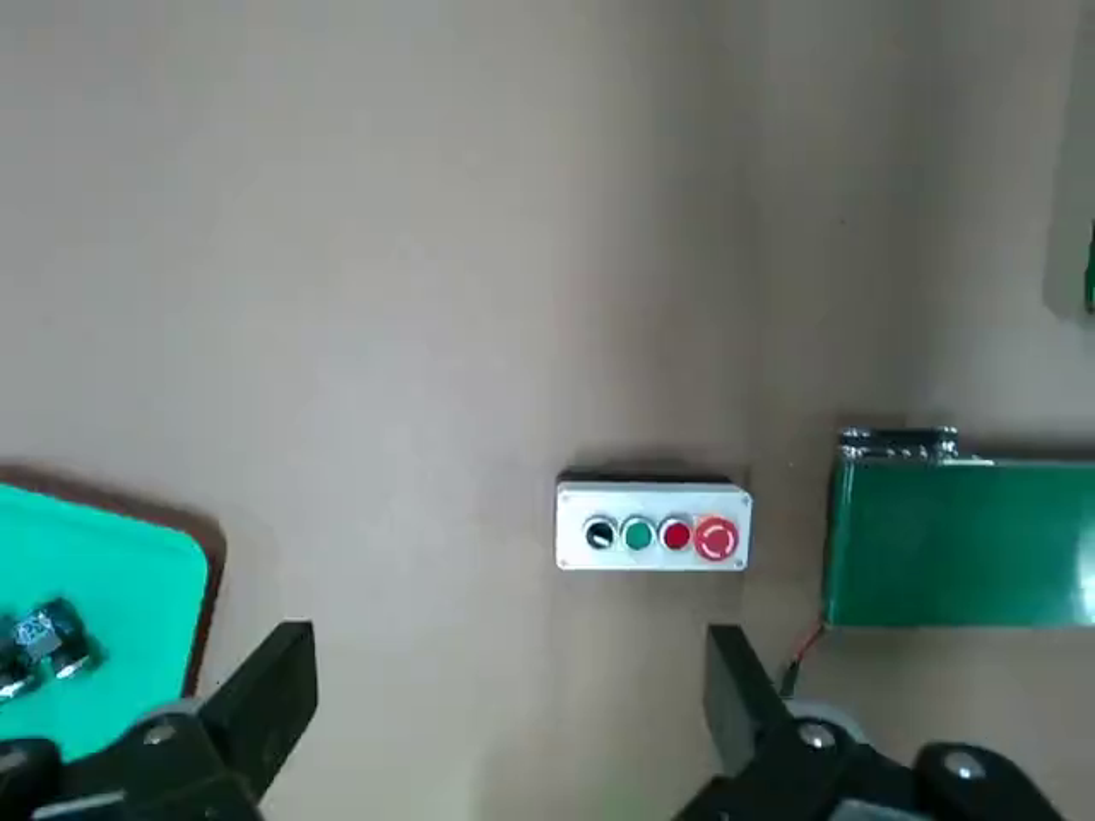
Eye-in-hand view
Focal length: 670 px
Is it a mistake to think the white control box @ (x=613, y=525) is smaller in real life than the red button @ (x=716, y=534)?
(A) no (B) yes
Answer: (B) yes
If you rescaled a life-size picture of the white control box @ (x=613, y=525) to the real size of the red button @ (x=716, y=534), would it get smaller?
(A) no (B) yes
Answer: (B) yes
